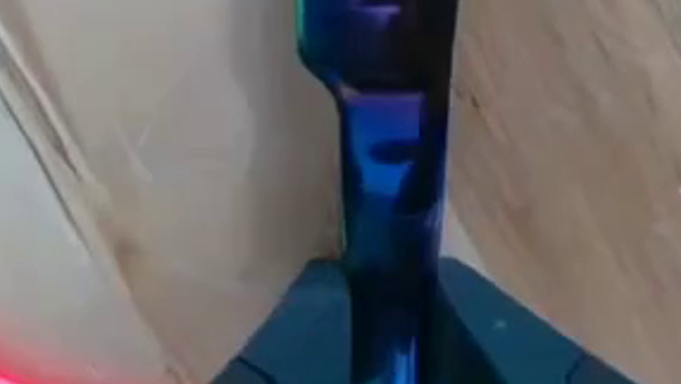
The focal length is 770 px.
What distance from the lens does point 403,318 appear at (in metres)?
0.093

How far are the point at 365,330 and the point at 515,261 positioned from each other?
0.020 m

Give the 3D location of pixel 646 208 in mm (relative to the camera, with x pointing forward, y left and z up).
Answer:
(90, -35, -2)

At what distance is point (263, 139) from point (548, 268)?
1.51 inches

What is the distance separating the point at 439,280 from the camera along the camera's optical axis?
9.4 cm

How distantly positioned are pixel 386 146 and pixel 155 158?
0.031 metres

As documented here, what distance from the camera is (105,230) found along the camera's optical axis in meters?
0.101

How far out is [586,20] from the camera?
83 millimetres

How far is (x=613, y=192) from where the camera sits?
0.090 m

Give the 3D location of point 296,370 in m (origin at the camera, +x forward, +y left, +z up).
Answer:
(0.072, 0.004, -0.016)

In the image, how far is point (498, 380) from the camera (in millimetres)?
71

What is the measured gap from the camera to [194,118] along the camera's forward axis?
9.4 cm

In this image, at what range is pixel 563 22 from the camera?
83 millimetres

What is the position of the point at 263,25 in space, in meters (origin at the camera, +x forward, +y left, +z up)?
(0.090, 0.009, 0.020)

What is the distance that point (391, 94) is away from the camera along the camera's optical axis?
8.2 cm

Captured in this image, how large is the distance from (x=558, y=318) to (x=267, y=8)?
0.172 feet

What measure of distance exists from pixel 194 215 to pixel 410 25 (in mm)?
39

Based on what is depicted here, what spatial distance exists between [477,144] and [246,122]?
2.8 cm
